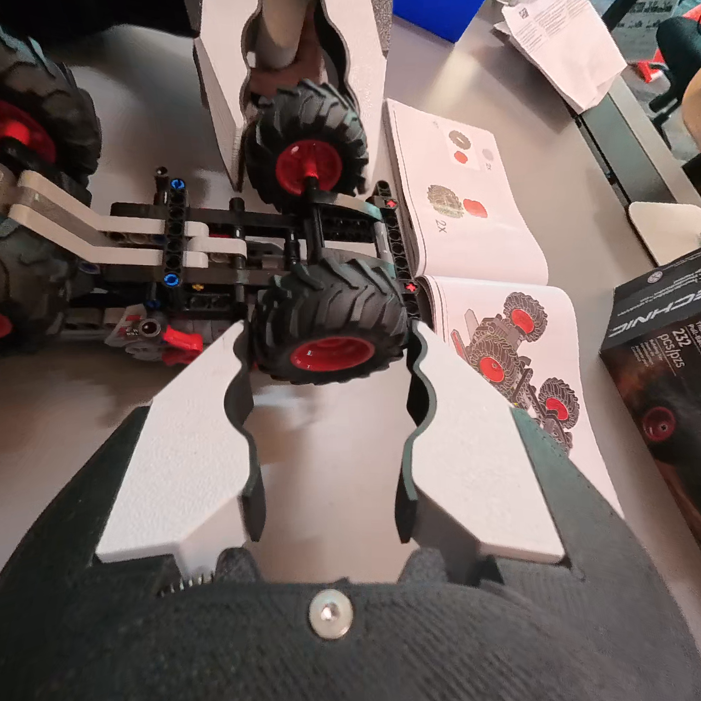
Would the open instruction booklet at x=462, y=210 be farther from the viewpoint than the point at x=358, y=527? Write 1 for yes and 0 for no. 1
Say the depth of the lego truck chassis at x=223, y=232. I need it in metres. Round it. Around 0.17m.
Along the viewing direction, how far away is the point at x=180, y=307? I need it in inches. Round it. About 6in.
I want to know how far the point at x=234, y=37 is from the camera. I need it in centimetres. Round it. Estimated at 17cm.
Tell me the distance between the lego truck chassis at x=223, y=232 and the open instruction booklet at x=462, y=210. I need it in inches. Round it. Roughly 9in in a straight line.
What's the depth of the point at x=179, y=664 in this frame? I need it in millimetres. 43mm, roughly.
